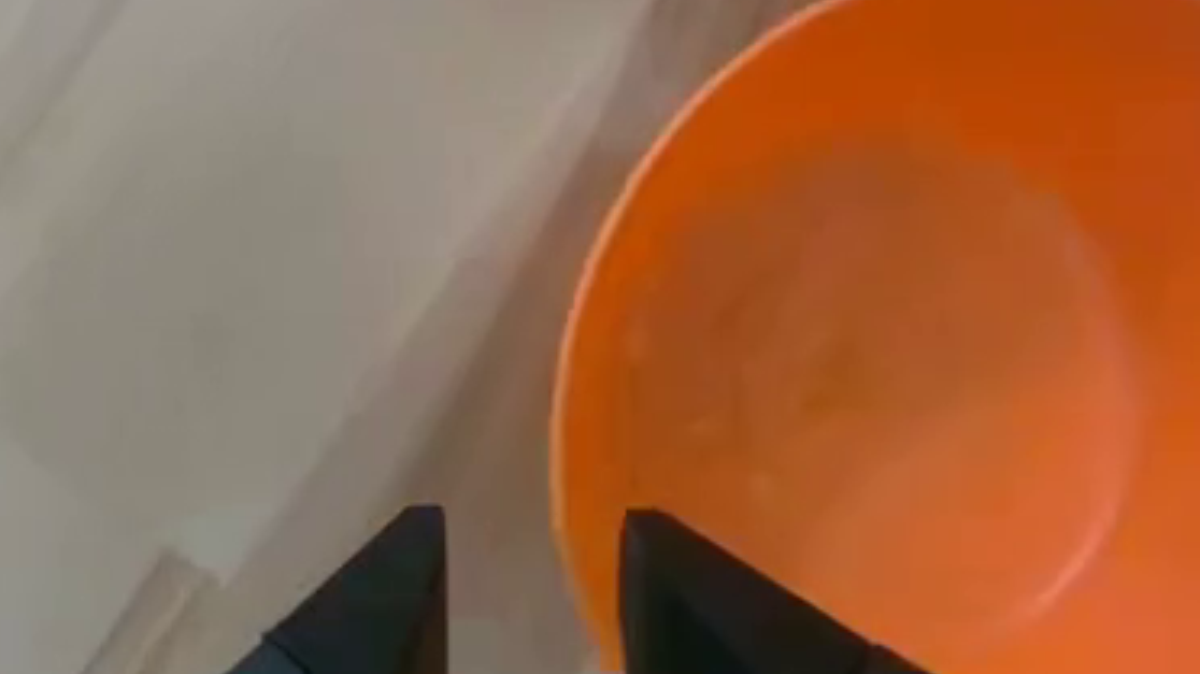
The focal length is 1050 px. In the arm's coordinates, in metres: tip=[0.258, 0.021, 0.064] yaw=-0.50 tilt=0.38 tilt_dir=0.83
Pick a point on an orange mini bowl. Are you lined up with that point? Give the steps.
Orange mini bowl: at (998, 375)
Going straight down, the gripper lands at: (480, 505)
Offset right in the picture ≈ 0.087 m
Offset up in the picture ≈ 0.022 m
Picture right, in the arm's axes = (cos(yaw), sin(yaw)) = (cos(-0.50), sin(-0.50)) = (0.878, -0.479)
Picture up, in the arm's axes = (-sin(yaw), cos(yaw)) = (0.479, 0.878)
Move = offset right × picture right + offset up × picture up = 0.087 × (0.878, -0.479) + 0.022 × (0.479, 0.878) = (0.087, -0.022) m
Target = tip + move = (0.258, 0.021) + (0.087, -0.022) = (0.345, -0.001) m
Length of the move = √(0.087² + (-0.022)²) = 0.090 m
Lined up (within 0.02 m)? 0.090 ≥ 0.02, so no
